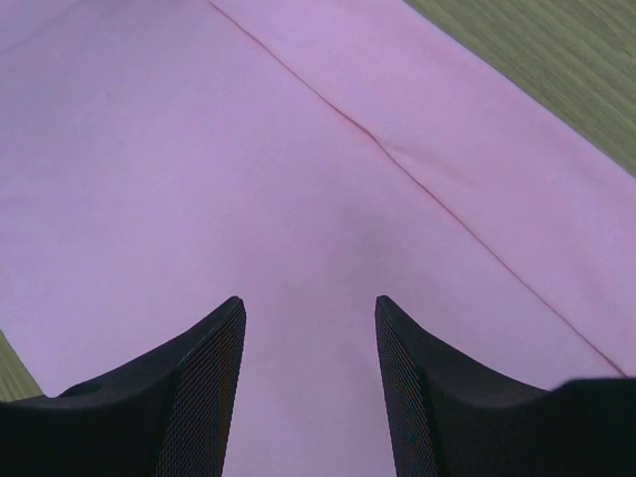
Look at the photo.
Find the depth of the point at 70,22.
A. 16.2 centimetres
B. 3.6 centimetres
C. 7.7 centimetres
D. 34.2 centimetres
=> D. 34.2 centimetres
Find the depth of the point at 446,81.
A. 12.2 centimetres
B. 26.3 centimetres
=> B. 26.3 centimetres
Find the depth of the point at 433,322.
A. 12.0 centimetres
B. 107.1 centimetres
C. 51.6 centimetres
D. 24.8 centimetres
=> D. 24.8 centimetres
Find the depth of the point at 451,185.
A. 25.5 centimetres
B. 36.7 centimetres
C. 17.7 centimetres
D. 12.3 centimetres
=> A. 25.5 centimetres
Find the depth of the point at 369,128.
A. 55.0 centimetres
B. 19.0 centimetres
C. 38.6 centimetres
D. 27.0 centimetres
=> D. 27.0 centimetres
